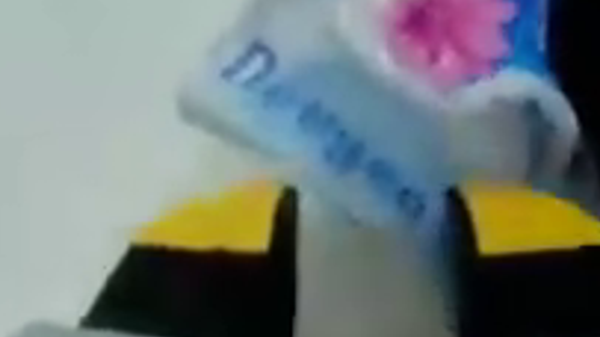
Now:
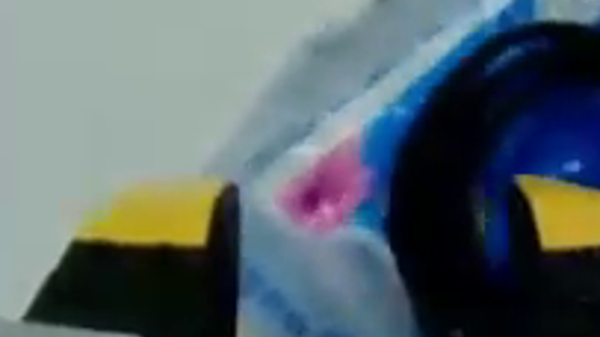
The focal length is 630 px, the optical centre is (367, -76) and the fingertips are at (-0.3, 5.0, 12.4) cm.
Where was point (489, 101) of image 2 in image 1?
out of view
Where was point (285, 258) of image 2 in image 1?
[390, 116]
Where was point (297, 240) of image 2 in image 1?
[404, 89]
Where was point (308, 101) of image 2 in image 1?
out of view
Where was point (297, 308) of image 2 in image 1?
[413, 184]
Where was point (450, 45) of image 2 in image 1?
out of view
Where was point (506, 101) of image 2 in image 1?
out of view
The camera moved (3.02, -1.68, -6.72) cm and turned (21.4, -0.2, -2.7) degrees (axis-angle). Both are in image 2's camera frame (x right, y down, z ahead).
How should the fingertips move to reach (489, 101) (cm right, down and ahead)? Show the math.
In image 1: out of view, so can't triangulate
Depth by eye ≈ 18.4 cm
Right of the camera ≈ 3.7 cm
Down from the camera ≈ 5.4 cm
From the fingertips = (right, down, depth) - fingertips = (3.7, 5.4, 18.4) - (-0.3, 5.0, 12.4) = (4.0, 0.4, 6.0) cm
Would closing now pinch that exact spot? no
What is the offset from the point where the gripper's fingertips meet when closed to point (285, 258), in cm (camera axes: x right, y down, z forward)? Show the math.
In image 1: (390, 116)
Lens distortion: too large to triangulate
Depth by eye ≈ 18.2 cm
Right of the camera ≈ -2.7 cm
Down from the camera ≈ 10.8 cm
From the fingertips = (right, down, depth) - fingertips = (-2.7, 10.8, 18.2) - (-0.3, 5.0, 12.4) = (-2.4, 5.8, 5.8) cm
Would closing now pinch that exact spot? no
